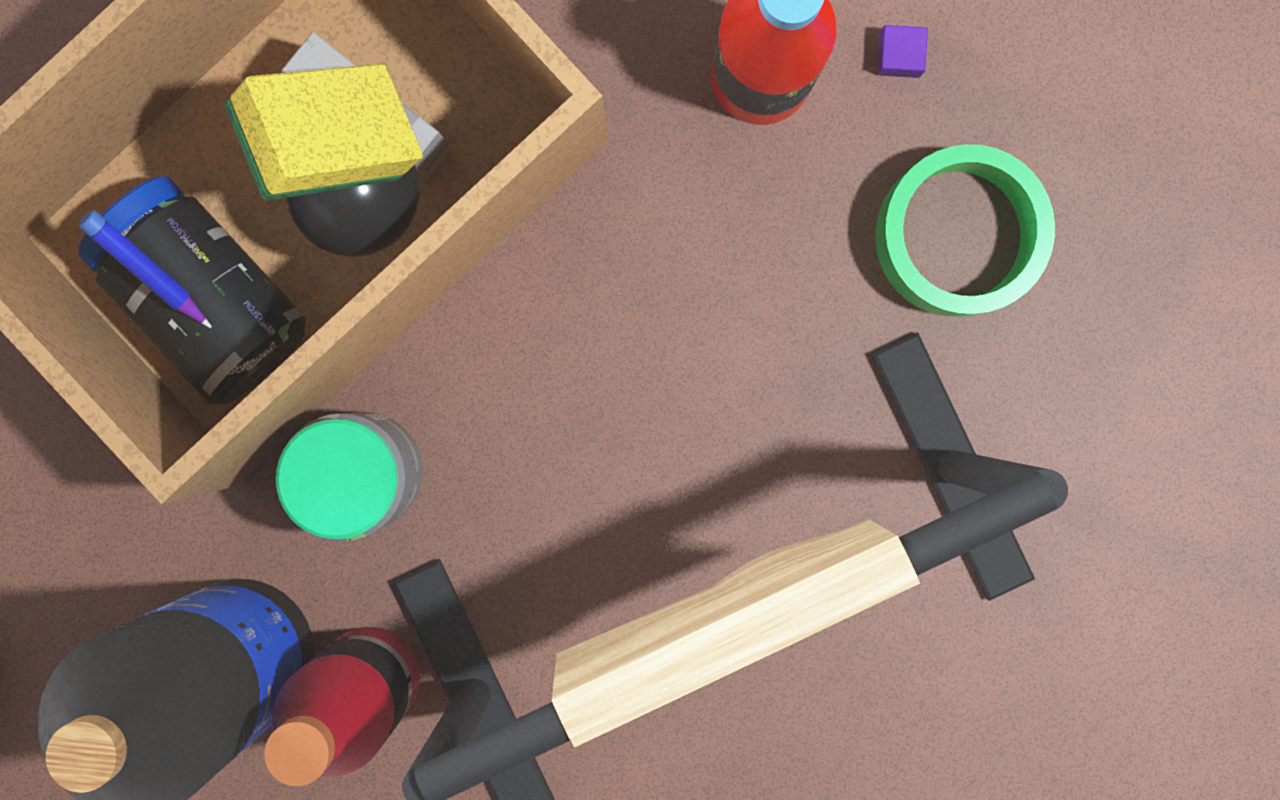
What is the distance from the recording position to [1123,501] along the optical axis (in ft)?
3.61

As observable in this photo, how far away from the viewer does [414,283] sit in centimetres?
97.1

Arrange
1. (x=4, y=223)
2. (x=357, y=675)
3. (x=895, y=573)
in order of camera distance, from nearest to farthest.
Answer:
1. (x=895, y=573)
2. (x=357, y=675)
3. (x=4, y=223)

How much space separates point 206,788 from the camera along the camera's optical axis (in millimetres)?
1103

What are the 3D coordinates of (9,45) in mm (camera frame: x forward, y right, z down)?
(1100, -372, -209)

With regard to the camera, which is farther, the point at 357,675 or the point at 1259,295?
the point at 1259,295

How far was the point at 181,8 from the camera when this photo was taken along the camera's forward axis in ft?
3.21

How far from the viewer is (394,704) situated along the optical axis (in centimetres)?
98.9

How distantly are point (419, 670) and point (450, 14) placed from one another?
15.23 inches

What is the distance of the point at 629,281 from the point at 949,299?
188 millimetres

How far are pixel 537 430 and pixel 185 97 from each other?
11.22 inches

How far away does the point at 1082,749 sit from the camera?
3.612 ft

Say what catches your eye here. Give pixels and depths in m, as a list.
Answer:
- jar [349, 475]: 0.993 m

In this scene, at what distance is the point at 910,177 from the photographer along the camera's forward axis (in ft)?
3.45

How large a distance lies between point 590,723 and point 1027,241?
422 millimetres

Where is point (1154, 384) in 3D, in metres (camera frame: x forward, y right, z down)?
(1.100, 0.303, -0.009)

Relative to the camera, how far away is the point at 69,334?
39.22 inches
